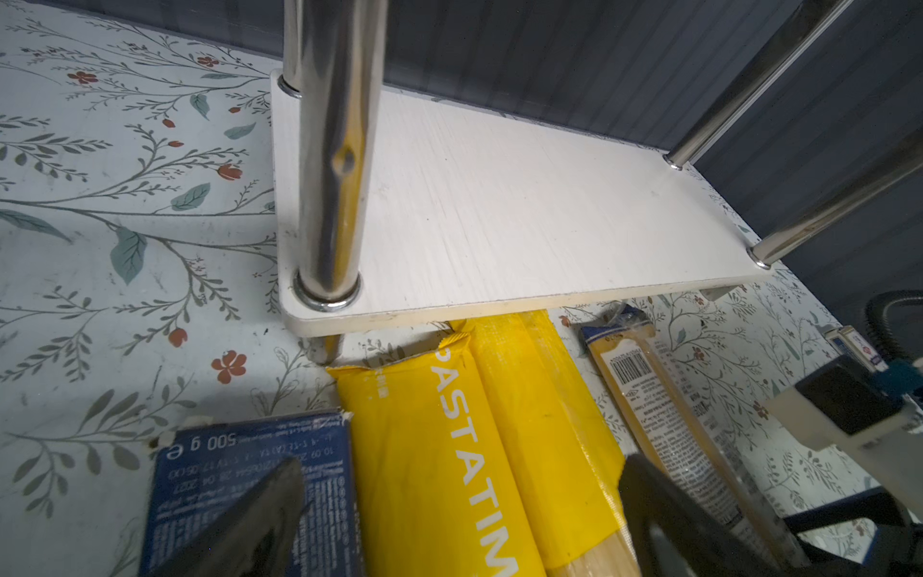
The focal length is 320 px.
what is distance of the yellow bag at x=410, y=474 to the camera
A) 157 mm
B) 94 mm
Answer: A)
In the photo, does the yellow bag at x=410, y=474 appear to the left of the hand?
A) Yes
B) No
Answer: A)
